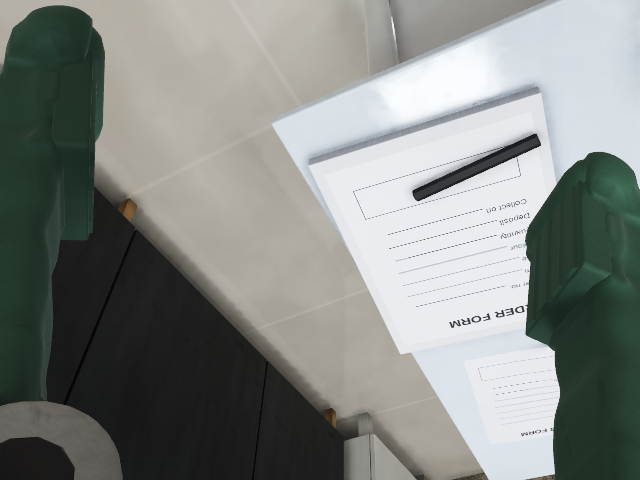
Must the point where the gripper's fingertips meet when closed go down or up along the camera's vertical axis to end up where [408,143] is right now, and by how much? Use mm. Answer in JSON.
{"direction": "up", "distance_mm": 63}

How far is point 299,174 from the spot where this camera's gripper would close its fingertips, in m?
1.358

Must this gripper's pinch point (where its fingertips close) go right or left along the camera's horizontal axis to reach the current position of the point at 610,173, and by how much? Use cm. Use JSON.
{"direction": "right", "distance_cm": 5.7}

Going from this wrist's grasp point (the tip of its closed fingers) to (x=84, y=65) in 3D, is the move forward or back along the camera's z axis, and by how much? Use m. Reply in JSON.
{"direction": "back", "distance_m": 0.026}

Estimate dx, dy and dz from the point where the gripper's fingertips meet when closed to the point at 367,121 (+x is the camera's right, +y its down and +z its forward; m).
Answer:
(0.038, -0.083, 0.395)

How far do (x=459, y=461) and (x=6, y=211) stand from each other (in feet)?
8.359

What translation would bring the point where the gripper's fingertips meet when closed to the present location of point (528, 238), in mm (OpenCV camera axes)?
(46, 23, 8)

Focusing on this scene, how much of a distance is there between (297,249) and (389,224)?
3.508ft

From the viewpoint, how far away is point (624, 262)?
4.39 inches

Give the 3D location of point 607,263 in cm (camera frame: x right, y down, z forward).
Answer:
(5.2, 0.4, 10.7)

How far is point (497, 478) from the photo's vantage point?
0.948 metres

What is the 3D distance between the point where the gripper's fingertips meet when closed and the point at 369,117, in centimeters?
40.4

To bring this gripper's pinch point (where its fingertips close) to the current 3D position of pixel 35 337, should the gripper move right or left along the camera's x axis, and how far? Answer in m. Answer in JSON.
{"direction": "left", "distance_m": 0.037}

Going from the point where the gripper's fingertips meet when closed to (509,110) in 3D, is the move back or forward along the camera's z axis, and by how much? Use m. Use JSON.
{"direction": "forward", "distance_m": 0.370}

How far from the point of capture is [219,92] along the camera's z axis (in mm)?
1341

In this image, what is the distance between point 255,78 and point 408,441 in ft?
5.191

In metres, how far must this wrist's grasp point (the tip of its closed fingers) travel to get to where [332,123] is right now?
0.406

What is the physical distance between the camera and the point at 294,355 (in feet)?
6.454

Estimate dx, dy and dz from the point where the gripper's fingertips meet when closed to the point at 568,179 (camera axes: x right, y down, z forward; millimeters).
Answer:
(51, 10, -4)

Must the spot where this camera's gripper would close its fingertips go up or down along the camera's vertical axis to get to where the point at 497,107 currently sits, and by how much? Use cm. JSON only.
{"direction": "up", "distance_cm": 8.9}
